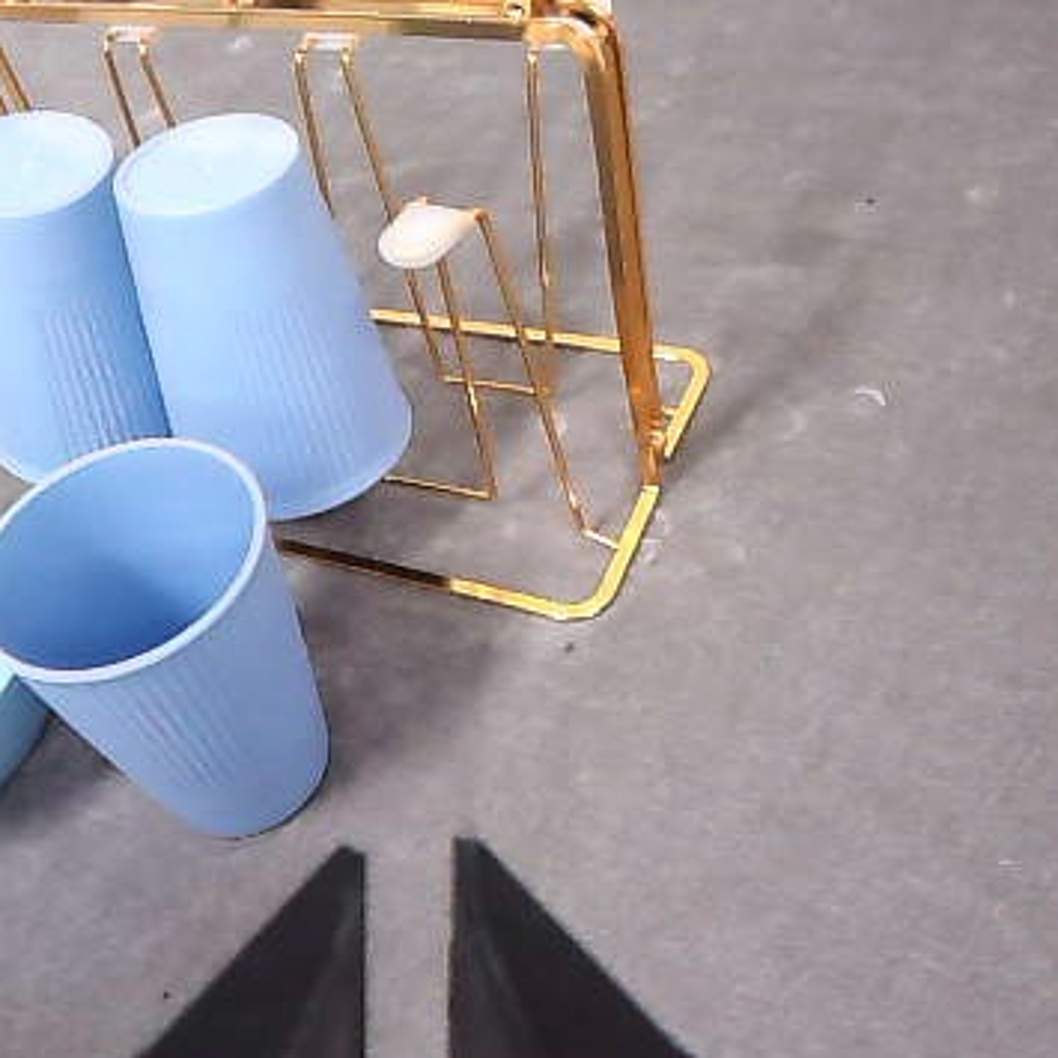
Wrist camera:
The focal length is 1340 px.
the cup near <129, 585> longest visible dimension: 117mm
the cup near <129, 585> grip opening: 71mm
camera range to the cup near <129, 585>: 390mm
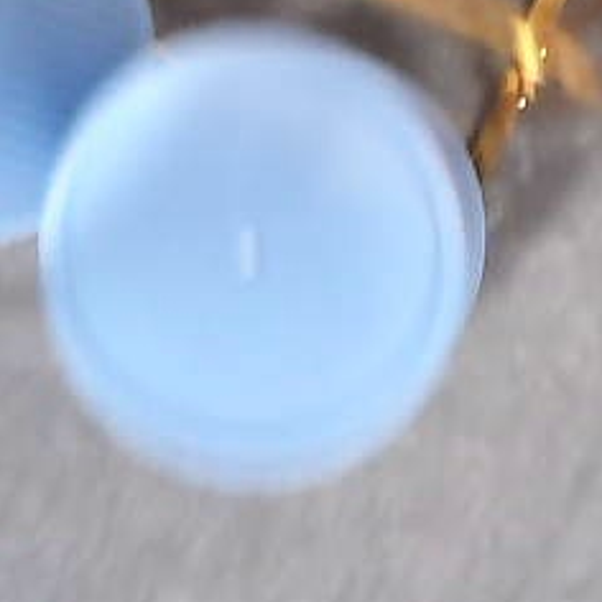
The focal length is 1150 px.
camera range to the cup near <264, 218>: 149mm
